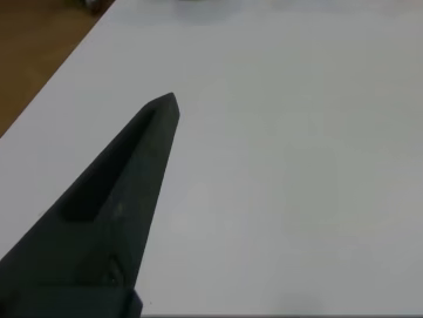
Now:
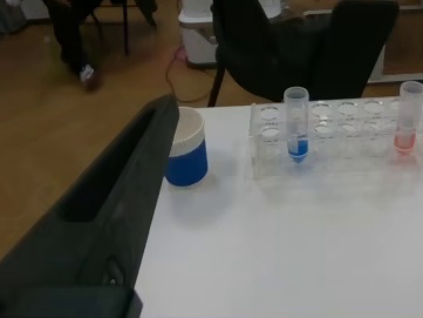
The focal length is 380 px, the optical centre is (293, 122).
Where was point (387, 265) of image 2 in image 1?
[394, 53]
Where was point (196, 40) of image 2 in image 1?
out of view
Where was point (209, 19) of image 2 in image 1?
out of view
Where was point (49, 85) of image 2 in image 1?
[55, 7]
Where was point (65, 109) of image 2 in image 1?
[70, 29]
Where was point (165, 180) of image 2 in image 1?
out of view
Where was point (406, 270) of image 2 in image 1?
[413, 57]
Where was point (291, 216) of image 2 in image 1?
[297, 21]
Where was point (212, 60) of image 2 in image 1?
out of view
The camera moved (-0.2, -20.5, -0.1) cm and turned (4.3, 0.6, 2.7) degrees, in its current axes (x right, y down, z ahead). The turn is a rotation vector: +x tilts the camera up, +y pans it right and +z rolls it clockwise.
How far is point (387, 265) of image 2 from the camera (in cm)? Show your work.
Match in image 1: (394, 53)
Lens distortion: small
Corrected for the turn = (394, 53) rotated by (-4.3, -0.6, -2.7) degrees = (386, 78)
Disparity in y = 78 − 265 = -187 px
Pixels from centre = 78 − 122 = -44 px
Depth = (focal length × move down − pixels from centre × move ahead) / disparity = (380 × (-20.5) − (-44) × (-0.1)) / (-187) = (-7790 − 4.4) / (-187) = -7794.4 / (-187) = 41.7 cm
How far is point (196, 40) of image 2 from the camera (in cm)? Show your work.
Match in image 1: out of view, so can't triangulate
Depth ≈ 210.0 cm
